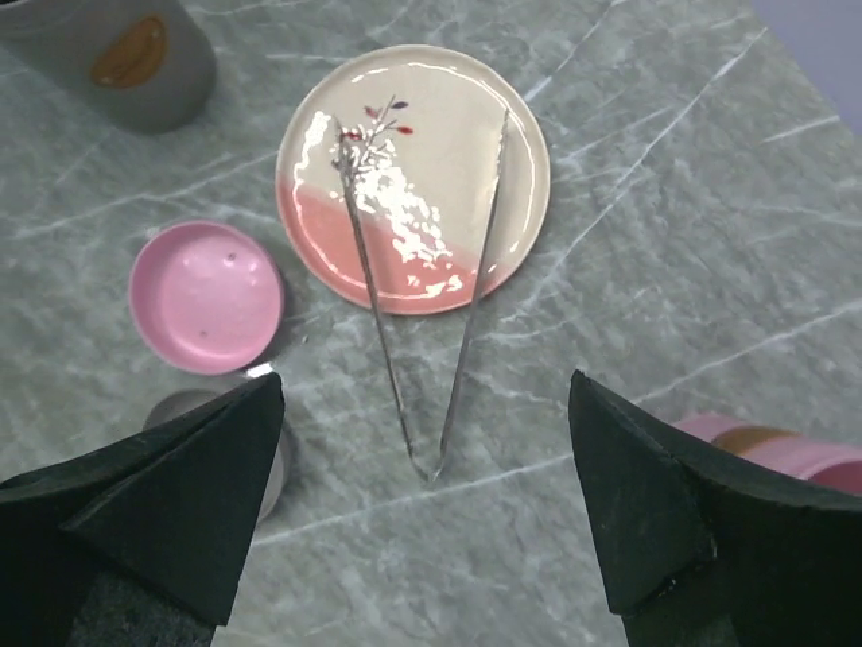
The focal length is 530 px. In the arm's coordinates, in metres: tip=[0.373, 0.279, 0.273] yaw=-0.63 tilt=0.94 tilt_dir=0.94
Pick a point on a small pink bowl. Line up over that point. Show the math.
Small pink bowl: pixel (205, 286)
Where the gripper would land: (438, 367)
Error right in the image ≈ -0.179 m
Error up in the image ≈ 0.062 m
Image right, in the arm's axes = (cos(yaw), sin(yaw)) = (cos(-0.63), sin(-0.63)) = (0.808, -0.589)
Image up, in the arm's axes = (-sin(yaw), cos(yaw)) = (0.589, 0.808)
Move = error right × image right + error up × image up = -0.179 × (0.808, -0.589) + 0.062 × (0.589, 0.808) = (-0.108, 0.156) m
Goal = tip + move = (0.373, 0.279) + (-0.108, 0.156) = (0.265, 0.435) m
Length of the move = √((-0.108)² + 0.156²) = 0.190 m
Already lined up (within 0.02 m)? 0.190 ≥ 0.02, so no
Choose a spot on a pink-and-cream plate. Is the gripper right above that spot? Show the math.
Pink-and-cream plate: pixel (423, 107)
Where the gripper would land: (438, 367)
Error right in the image ≈ -0.012 m
Error up in the image ≈ 0.203 m
Image right, in the arm's axes = (cos(yaw), sin(yaw)) = (cos(-0.63), sin(-0.63)) = (0.808, -0.589)
Image up, in the arm's axes = (-sin(yaw), cos(yaw)) = (0.589, 0.808)
Move = error right × image right + error up × image up = -0.012 × (0.808, -0.589) + 0.203 × (0.589, 0.808) = (0.110, 0.171) m
Goal = tip + move = (0.373, 0.279) + (0.110, 0.171) = (0.483, 0.450) m
Length of the move = √(0.110² + 0.171²) = 0.203 m
Lined up (within 0.02 m)? 0.203 ≥ 0.02, so no
